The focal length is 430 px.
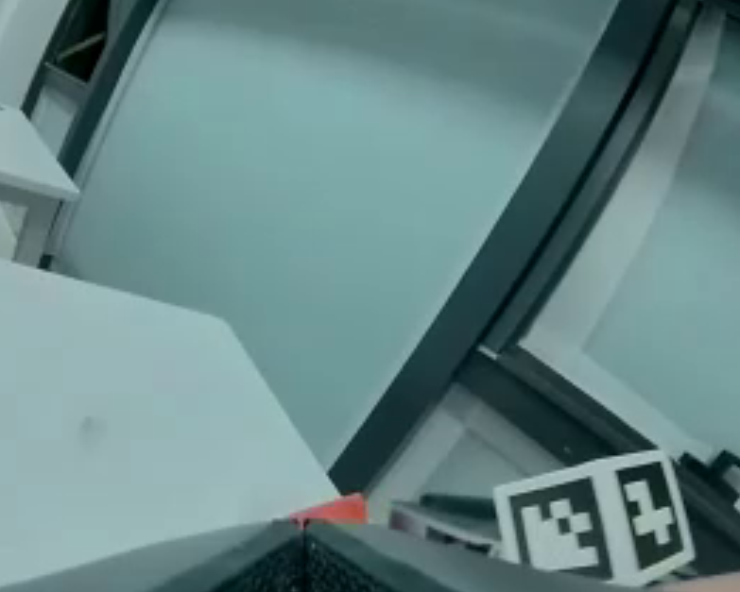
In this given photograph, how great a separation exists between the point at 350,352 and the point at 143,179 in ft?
3.10

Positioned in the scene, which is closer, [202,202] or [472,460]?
[472,460]

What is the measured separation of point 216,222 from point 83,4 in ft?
5.91

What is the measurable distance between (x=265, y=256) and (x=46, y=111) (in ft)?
5.90

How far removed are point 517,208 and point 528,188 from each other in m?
0.04

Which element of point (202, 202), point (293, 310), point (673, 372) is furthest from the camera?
point (202, 202)

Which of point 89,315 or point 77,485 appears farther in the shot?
point 89,315

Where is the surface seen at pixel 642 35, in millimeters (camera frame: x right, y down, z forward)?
(449, -413, 590)

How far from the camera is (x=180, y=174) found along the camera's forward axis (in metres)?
1.17

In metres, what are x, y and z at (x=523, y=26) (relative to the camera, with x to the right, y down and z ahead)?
(0.318, -0.531, 0.771)

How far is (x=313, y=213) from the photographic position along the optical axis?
0.94 meters

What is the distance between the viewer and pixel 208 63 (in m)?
1.17

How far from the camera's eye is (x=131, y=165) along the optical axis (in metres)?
1.30

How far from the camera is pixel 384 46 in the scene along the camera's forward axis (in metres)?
0.90

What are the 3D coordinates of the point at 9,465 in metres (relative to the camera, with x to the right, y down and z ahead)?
(-0.246, 0.121, 0.221)

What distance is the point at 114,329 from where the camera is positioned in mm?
453

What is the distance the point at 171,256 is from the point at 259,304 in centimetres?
38.0

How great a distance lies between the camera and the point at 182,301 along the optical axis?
3.651 feet

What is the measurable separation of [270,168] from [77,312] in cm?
67.8

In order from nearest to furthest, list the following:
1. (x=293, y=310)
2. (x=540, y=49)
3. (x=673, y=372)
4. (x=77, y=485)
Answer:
(x=77, y=485)
(x=673, y=372)
(x=540, y=49)
(x=293, y=310)

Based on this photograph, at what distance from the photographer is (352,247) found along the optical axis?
892 mm

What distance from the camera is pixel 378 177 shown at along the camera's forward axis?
0.88 metres

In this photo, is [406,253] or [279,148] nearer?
[406,253]
